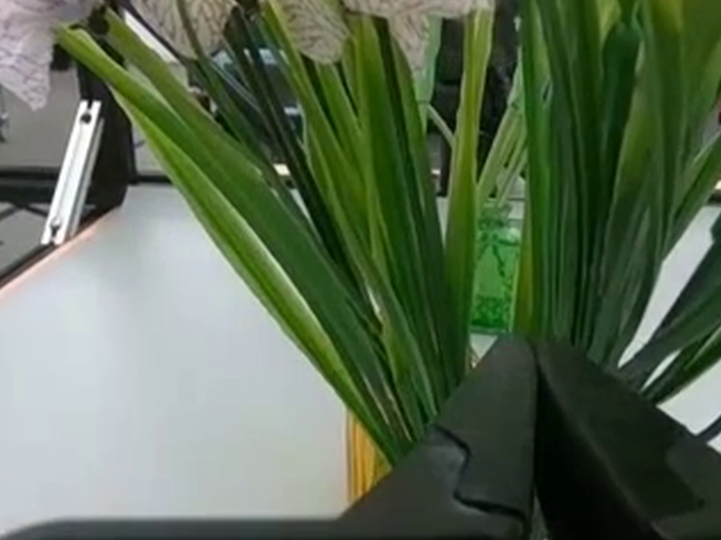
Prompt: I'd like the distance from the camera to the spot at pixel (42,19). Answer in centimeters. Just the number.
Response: 12.6

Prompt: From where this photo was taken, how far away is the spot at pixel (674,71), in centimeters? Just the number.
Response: 10.7

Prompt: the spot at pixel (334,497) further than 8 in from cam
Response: Yes

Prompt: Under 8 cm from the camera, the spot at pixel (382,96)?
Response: No

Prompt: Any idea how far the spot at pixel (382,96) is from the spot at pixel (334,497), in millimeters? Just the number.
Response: 272

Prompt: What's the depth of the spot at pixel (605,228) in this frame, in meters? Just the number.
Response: 0.126

